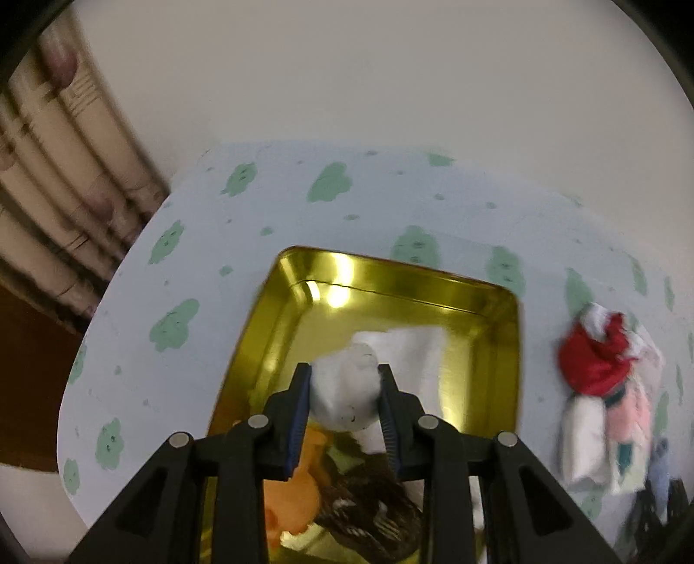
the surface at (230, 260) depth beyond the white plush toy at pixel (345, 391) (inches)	6
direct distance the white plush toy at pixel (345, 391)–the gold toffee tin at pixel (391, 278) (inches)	4
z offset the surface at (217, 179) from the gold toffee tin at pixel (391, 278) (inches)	5
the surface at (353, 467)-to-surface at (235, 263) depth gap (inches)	4
